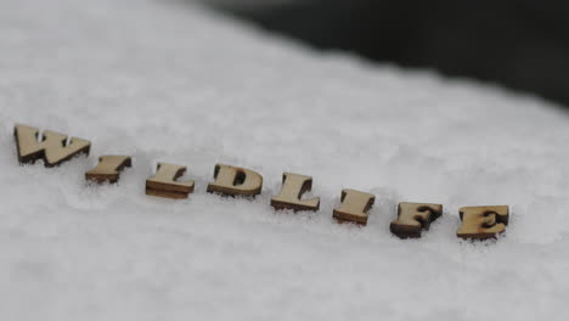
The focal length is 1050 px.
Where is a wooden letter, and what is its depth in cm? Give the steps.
Location: (46, 146)
Opposite edges: (16, 142), (88, 151)
Span in the image = sqrt((88 - 16)^2 + (151 - 142)^2) = 73 px
Real span: about 2.1 cm
Depth = focal length * real span / span in the image = 1050 * 2.1 / 73 = 30.2 cm
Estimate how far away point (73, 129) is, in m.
0.33
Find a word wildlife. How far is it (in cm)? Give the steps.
Location: (252, 186)
Opposite edges: (18, 146), (503, 230)
Span in the image = sqrt((503 - 18)^2 + (230 - 146)^2) = 492 px
Real span: about 13.9 cm
Depth = focal length * real span / span in the image = 1050 * 13.9 / 492 = 29.7 cm
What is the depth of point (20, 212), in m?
0.28
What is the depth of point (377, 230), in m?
0.29
